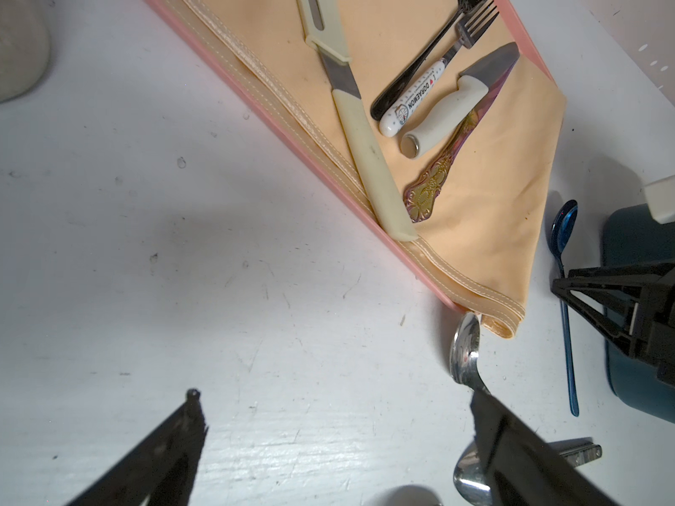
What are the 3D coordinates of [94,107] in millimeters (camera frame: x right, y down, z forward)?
(-115, -65, 134)

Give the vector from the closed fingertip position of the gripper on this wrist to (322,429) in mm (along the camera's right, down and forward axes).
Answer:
(-9, 52, 79)

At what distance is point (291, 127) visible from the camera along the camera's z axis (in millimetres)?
171

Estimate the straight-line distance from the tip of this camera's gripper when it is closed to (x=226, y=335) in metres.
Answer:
0.084

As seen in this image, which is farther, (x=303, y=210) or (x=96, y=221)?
(x=303, y=210)

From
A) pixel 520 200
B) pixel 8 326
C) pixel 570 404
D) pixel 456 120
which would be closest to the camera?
pixel 8 326

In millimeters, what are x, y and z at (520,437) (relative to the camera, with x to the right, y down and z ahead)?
(46, 43, 71)

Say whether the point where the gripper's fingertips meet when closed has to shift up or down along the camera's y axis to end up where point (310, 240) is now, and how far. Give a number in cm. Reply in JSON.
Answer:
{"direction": "up", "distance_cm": 5.6}

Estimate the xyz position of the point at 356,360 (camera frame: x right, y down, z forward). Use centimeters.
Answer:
(1.2, 6.6, 18.8)

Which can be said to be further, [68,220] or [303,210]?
[303,210]

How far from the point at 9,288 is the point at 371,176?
0.595 ft

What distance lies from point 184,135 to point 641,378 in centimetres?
46.7

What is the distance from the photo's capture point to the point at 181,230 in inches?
5.80

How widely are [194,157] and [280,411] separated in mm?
140

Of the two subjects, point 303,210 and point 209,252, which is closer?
point 209,252

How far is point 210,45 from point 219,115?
0.034 metres

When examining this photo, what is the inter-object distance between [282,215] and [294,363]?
8.3 cm

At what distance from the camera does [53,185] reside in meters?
0.126

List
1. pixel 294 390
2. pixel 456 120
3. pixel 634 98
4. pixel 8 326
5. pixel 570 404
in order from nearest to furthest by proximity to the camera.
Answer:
1. pixel 8 326
2. pixel 294 390
3. pixel 456 120
4. pixel 570 404
5. pixel 634 98

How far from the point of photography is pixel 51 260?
125 mm

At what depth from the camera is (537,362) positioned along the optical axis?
0.276m

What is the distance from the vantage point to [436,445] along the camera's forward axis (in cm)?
21.4

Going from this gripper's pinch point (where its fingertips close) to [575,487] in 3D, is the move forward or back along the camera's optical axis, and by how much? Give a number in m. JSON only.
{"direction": "back", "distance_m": 0.038}

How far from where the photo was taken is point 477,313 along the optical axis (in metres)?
0.212

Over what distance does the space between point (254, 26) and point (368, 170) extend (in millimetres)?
103

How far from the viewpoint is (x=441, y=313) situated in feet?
0.735

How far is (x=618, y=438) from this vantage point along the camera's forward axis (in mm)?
338
